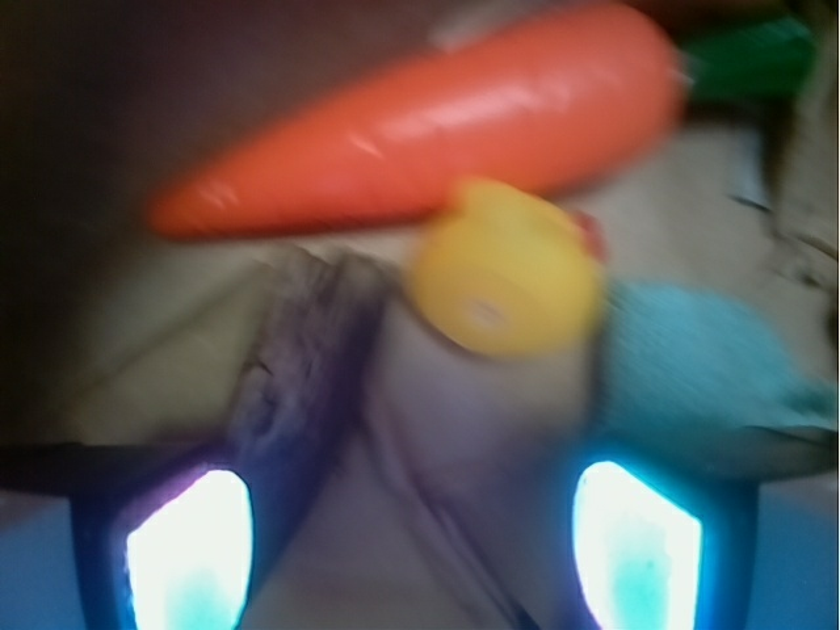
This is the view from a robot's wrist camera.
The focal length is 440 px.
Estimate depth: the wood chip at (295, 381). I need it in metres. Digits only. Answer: 0.077
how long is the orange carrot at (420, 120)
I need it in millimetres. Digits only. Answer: 93
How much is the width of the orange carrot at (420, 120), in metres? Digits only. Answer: 0.023
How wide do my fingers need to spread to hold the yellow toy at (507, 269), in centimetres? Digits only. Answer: 3.3
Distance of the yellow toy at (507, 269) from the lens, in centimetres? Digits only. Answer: 6.4
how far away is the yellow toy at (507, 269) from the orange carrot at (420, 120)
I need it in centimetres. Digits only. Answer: 2.6
